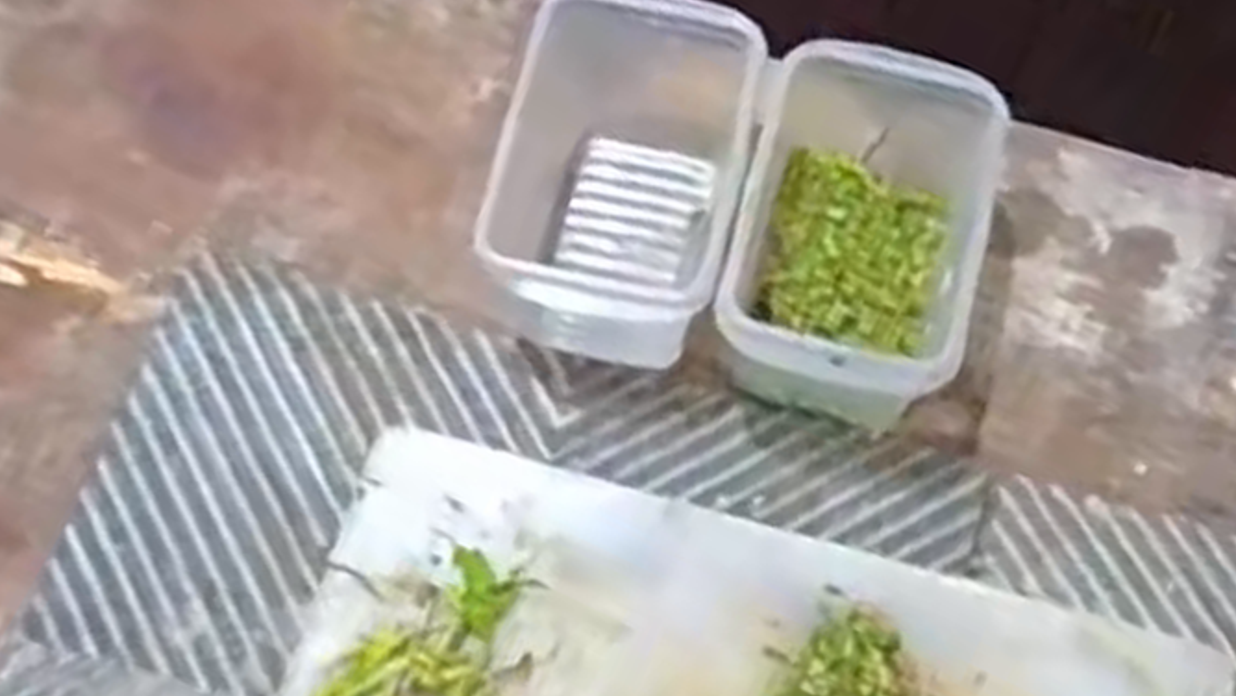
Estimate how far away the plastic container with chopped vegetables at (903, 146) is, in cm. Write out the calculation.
Opposite edges: (909, 53), (816, 415)
Actual size: about 17.3 cm
Size in pixels = sqrt((909 - 816)^2 + (415 - 53)^2) = 374 px
Focal length: about 1470 px
Depth = focal length * actual size / size in pixels = 1470 * 17.3 / 374 = 68.0 cm
